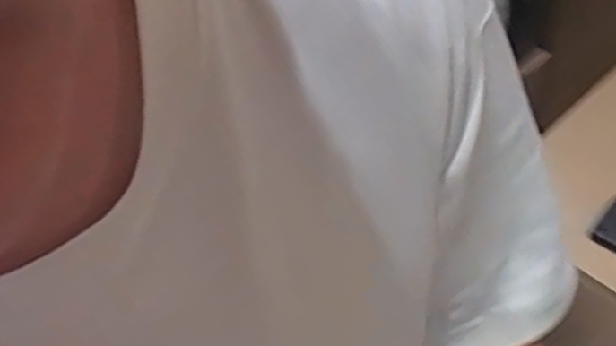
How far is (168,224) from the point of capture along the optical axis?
0.769 ft

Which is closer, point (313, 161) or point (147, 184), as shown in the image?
point (147, 184)

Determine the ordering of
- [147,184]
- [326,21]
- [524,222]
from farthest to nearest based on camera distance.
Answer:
[524,222] > [326,21] > [147,184]

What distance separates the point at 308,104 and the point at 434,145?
0.07 m

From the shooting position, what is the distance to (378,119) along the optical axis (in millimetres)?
277

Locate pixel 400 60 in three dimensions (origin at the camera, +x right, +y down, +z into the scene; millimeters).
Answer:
(36, -43, 274)

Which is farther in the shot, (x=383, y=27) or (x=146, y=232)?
(x=383, y=27)

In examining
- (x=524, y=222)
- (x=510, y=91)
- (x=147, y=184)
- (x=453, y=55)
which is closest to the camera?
(x=147, y=184)

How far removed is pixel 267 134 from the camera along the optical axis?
251mm

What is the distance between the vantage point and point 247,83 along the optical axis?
9.54 inches

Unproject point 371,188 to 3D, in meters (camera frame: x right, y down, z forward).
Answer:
(0.026, 0.006, 0.286)

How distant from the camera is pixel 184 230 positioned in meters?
0.24

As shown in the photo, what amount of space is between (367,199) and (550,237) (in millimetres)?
187

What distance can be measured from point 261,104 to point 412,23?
69 mm

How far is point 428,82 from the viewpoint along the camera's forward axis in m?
0.29

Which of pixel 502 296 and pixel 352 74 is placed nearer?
pixel 352 74

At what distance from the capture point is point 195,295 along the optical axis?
24.8 cm

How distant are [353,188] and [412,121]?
3.8 centimetres

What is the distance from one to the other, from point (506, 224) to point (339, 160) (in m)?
0.16

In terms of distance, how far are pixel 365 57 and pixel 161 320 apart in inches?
4.68

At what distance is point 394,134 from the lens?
285mm

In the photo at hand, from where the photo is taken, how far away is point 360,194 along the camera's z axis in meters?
0.28

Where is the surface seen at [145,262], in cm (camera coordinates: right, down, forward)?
(-5.2, 2.9, 23.3)
